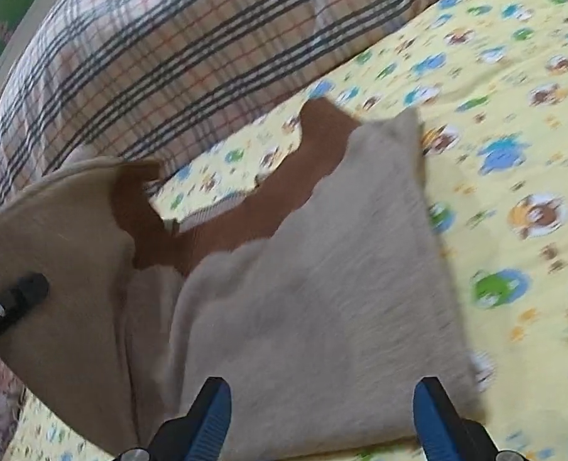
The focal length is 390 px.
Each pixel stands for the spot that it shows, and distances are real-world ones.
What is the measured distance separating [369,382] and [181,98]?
1.625 feet

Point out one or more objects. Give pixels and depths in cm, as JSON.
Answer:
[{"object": "small beige garment", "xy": [325, 298], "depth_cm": 21.0}]

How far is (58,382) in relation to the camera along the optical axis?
8.84 inches

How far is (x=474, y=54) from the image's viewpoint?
0.303 metres

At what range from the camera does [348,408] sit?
0.160 metres

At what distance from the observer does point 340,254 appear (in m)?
0.219

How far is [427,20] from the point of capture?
40.0cm

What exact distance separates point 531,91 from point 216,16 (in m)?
0.387

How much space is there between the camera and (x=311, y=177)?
0.334 meters

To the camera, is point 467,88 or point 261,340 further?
point 467,88

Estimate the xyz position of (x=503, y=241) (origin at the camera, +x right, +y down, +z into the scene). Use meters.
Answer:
(0.112, 0.003, 0.176)

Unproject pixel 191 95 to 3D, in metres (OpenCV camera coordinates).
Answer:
(-0.135, -0.199, 0.532)

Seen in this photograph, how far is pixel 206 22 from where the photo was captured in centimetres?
45.3

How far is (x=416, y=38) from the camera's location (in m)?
0.387

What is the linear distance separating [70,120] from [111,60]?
126 mm

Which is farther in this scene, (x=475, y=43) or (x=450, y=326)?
(x=475, y=43)

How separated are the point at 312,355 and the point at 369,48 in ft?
1.348

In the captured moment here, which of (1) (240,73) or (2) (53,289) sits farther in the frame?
(1) (240,73)
